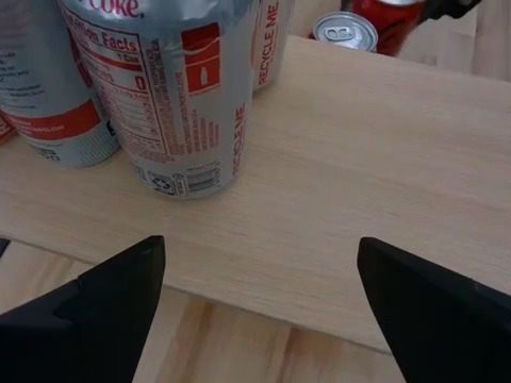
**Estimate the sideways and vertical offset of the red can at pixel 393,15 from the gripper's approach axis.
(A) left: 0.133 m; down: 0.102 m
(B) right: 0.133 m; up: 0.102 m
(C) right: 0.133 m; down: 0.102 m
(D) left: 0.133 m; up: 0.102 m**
(B)

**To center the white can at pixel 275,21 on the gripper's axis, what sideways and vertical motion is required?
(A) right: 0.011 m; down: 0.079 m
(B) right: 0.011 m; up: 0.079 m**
(B)

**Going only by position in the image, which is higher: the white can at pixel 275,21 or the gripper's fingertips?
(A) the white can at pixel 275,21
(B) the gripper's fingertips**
(A)

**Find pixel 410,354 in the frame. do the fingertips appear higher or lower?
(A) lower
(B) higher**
(B)

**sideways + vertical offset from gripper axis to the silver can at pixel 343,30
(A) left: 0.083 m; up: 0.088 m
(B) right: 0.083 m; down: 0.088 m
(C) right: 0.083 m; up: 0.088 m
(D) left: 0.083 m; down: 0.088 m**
(C)

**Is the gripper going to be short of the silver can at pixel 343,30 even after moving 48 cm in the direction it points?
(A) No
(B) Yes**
(A)

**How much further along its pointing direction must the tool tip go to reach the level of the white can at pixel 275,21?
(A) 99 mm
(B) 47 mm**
(A)

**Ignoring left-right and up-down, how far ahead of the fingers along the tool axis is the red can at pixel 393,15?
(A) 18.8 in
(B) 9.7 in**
(B)

